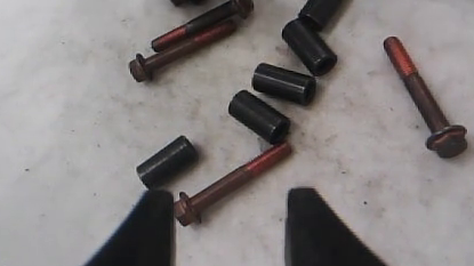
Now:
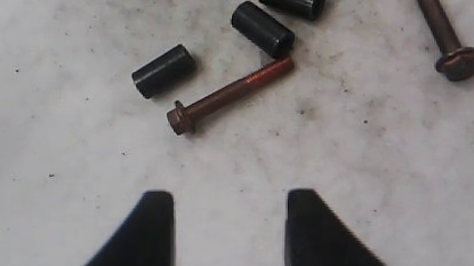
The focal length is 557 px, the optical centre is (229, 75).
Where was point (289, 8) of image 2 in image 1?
[283, 95]
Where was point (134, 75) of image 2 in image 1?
[139, 169]
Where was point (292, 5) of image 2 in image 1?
[285, 91]
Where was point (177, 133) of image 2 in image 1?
[183, 224]
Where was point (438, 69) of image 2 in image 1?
[429, 147]
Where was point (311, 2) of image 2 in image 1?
[302, 88]
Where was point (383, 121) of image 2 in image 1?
[382, 201]
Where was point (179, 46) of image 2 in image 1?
[181, 137]
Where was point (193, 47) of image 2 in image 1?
[194, 137]
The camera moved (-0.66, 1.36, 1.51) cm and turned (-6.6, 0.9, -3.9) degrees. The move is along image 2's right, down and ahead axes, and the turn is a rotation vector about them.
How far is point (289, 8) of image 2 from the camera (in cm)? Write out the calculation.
Match in image 1: (283, 95)
Lens distortion: small
With the camera's turn undone = (283, 95) rotated by (6.6, -0.9, 3.9) degrees = (275, 34)
Parallax in y = 34 − 8 = 26 px
Pixels from centre = 34 − 75 = -41 px
Depth = (focal length × move down − pixels from centre × move ahead) ÷ parallax = (557 × 1.36 − (-41) × 1.51) ÷ 26 = (757.52 − (-61.91)) ÷ 26 = 819.43 ÷ 26 = 31.5 cm
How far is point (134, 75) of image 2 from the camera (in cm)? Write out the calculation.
Match in image 1: (139, 169)
Lens distortion: small
With the camera's turn undone = (139, 169) rotated by (6.6, -0.9, 3.9) degrees = (127, 98)
Parallax in y = 98 − 75 = 23 px
Pixels from centre = 98 − 75 = 23 px
Depth = (focal length × move down − pixels from centre × move ahead) ÷ parallax = (557 × 1.36 − 23 × 1.51) ÷ 23 = (757.52 − 34.73) ÷ 23 = 722.79 ÷ 23 = 31.4 cm
